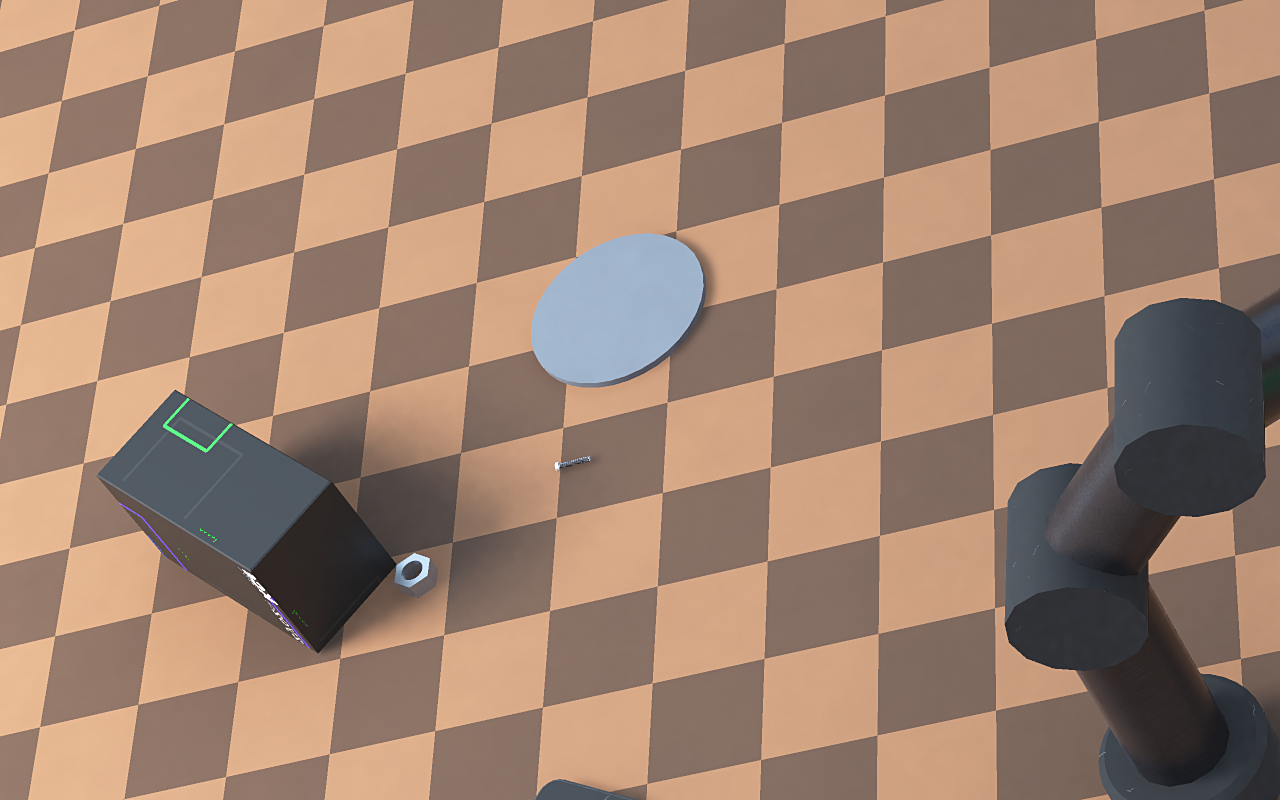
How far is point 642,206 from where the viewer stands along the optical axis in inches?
90.01

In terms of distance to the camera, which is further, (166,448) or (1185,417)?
(166,448)

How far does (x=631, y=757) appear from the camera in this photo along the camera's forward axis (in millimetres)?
2050

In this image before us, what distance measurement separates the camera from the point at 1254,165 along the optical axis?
2118 millimetres

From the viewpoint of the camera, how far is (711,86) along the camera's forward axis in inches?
91.43

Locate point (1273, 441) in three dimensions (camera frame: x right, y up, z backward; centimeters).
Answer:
(30.3, -2.0, -200.5)

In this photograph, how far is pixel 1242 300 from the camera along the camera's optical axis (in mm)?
2067

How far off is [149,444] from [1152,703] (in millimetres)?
635

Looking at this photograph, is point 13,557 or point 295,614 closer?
point 295,614

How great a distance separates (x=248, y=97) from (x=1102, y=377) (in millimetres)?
639

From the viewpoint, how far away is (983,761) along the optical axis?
1.960 m

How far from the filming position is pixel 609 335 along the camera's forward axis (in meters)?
2.230

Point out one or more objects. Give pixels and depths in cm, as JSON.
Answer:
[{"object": "box", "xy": [247, 520], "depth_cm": 215.1}, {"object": "nut", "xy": [413, 569], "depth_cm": 218.4}]

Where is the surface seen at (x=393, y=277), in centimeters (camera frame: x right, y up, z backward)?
(-13.7, 6.8, -233.5)

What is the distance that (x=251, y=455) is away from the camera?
7.149 ft

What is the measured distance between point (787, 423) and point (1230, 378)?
0.503 metres

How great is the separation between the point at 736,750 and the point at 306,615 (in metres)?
0.266

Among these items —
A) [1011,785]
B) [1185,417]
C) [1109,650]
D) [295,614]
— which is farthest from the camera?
[295,614]
